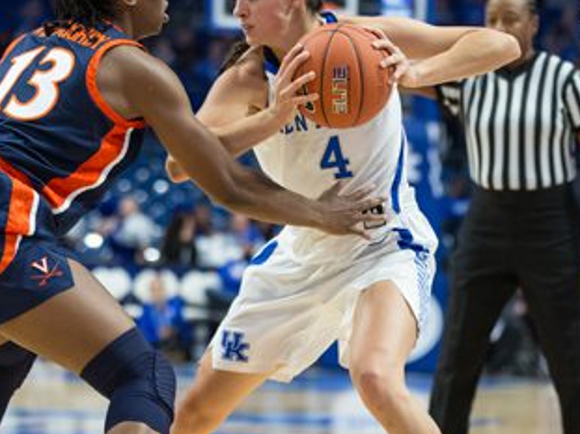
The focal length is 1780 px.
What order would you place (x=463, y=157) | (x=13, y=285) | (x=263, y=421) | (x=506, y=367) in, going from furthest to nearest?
(x=463, y=157)
(x=506, y=367)
(x=263, y=421)
(x=13, y=285)

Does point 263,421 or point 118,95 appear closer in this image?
point 118,95

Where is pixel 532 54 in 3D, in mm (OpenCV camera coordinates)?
(1055, -706, 7806)

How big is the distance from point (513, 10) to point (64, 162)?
2850mm

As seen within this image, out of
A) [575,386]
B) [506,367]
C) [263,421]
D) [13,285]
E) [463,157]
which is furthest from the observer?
[463,157]

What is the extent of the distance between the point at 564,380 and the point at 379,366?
2.47 m

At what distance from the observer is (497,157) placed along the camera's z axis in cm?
764

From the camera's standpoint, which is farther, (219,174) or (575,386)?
(575,386)

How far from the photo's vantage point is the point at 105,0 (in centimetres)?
529

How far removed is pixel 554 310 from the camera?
7570mm

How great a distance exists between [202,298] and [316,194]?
40.0 ft

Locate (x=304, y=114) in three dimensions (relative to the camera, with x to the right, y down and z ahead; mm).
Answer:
(46, -315, 5485)

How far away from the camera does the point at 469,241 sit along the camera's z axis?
7724 millimetres

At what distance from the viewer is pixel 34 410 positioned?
12194mm

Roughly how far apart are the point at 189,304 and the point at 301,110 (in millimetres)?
12719

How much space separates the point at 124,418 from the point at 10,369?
0.80m

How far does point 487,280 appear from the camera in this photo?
7.66 meters

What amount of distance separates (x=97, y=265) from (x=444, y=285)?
402cm

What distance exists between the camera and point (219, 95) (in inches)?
227

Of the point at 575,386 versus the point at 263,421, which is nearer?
the point at 575,386

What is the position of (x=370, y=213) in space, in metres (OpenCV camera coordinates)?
(0.25, -0.01, 5.66)

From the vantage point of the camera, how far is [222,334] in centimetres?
584

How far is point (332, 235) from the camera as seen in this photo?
568cm
